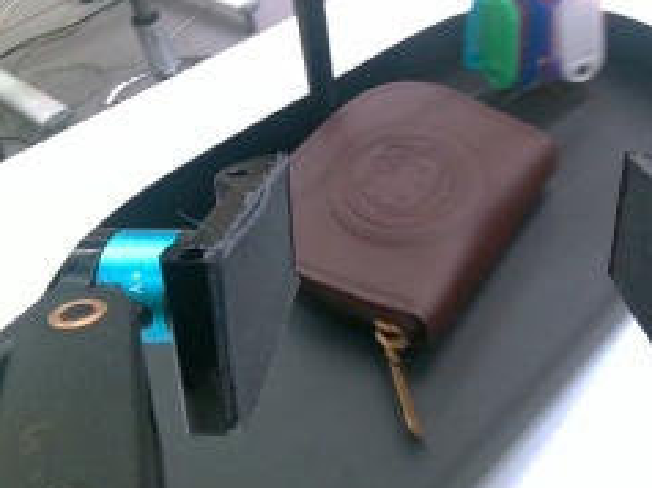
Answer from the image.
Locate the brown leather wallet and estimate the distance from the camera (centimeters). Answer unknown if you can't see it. [425, 198], 22 centimeters
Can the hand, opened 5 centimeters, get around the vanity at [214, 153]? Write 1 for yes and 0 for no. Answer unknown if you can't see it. unknown
